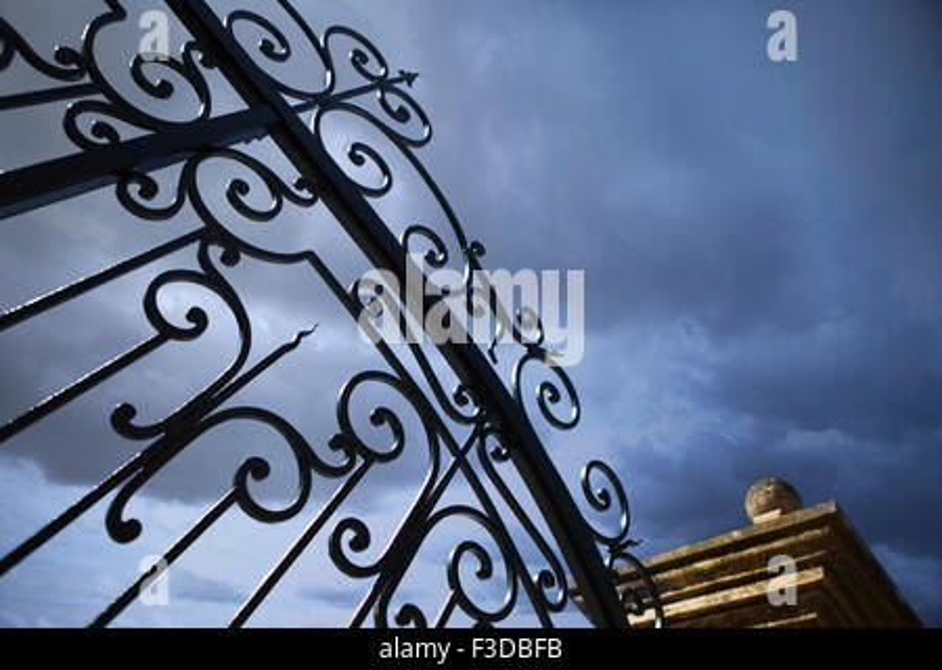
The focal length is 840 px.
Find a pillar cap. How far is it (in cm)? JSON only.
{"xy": [771, 499], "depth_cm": 468.8}
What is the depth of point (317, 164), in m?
3.523
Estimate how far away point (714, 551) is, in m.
4.262
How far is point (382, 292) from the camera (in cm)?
355.2
